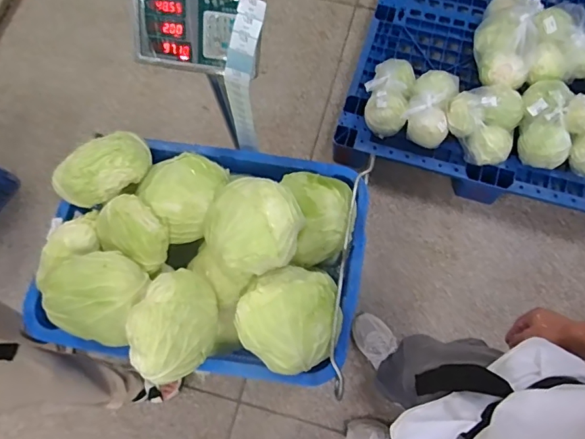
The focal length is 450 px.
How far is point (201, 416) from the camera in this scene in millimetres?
1329

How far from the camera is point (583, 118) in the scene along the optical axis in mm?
1192

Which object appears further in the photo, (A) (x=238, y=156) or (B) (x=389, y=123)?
(B) (x=389, y=123)

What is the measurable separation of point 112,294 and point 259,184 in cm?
32.4

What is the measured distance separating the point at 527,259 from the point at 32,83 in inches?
71.58

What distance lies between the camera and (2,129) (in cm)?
166.5

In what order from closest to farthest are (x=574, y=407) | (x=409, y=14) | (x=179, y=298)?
(x=574, y=407) → (x=179, y=298) → (x=409, y=14)

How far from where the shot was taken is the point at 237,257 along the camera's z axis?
0.82 metres

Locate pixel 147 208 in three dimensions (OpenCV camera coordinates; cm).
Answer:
(-28.4, -2.2, 90.0)

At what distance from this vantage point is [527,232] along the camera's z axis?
4.542 ft

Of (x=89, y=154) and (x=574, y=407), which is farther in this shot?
(x=89, y=154)

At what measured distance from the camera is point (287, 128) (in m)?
1.60

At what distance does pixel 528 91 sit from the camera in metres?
1.30

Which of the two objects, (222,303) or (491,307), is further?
(491,307)

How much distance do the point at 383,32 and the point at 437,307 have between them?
3.074 feet

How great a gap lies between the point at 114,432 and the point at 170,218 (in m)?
0.78

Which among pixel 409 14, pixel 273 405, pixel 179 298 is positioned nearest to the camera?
pixel 179 298

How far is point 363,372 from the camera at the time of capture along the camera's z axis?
4.281ft

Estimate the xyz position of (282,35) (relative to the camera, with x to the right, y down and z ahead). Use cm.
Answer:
(-3.6, -69.6, 169.7)

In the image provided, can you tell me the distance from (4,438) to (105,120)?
1042mm

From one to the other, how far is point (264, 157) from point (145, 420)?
84.3 cm

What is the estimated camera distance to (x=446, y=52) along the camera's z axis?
1519mm

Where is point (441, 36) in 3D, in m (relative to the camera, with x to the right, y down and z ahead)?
(0.517, -0.633, 1.522)
